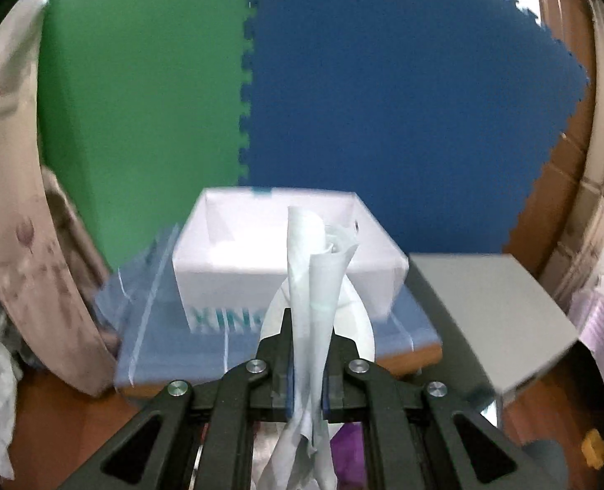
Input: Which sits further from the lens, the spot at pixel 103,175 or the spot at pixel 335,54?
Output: spot at pixel 103,175
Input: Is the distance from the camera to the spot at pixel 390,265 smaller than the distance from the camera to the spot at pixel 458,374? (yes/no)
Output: Yes
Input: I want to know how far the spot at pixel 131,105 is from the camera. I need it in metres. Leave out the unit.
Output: 0.433
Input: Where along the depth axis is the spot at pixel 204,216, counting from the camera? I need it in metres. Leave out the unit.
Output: 0.399
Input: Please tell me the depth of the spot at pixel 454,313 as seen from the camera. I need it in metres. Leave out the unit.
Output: 0.445
